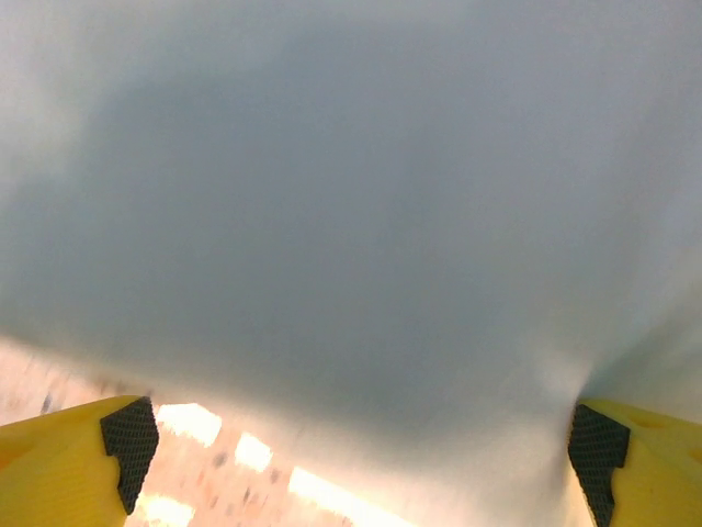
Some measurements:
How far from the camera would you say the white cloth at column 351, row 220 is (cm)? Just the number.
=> 8.8
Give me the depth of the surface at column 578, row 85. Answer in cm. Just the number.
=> 8.1
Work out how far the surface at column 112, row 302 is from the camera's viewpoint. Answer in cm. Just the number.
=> 9.4
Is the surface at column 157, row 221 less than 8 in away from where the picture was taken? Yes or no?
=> yes
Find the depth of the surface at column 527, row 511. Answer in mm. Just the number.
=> 106
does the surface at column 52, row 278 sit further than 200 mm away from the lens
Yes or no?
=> no
